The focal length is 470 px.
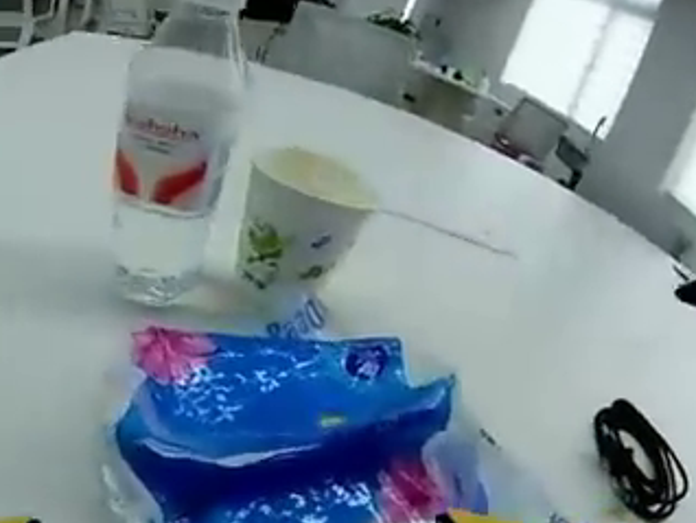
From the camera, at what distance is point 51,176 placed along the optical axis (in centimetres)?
30.0

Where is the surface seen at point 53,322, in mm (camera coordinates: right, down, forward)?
(-144, 28, 194)

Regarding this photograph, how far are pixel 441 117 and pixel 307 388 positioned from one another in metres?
3.371

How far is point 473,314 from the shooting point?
0.366 m

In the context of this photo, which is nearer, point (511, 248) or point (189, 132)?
point (189, 132)

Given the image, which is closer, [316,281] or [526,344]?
[316,281]

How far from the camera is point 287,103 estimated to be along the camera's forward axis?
0.694 metres

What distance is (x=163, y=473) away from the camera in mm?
126

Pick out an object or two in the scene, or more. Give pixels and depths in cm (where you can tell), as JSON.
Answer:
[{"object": "blue tissue pack", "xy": [283, 456], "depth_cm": 14.5}, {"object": "water bottle", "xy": [176, 141]}, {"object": "coiled black cable", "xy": [640, 458]}, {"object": "paper cup", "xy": [300, 219], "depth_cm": 22.8}]

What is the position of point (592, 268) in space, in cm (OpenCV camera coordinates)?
(38.2, -0.2, 64.6)

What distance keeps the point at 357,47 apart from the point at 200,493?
1.617 m

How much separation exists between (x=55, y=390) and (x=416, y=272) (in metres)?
0.288

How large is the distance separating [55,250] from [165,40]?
0.150 m

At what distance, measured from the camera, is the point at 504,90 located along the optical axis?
4.123m

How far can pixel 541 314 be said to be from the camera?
0.425 m

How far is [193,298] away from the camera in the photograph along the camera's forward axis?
0.251 metres

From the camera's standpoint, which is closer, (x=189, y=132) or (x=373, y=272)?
(x=189, y=132)

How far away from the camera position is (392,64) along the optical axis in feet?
5.084
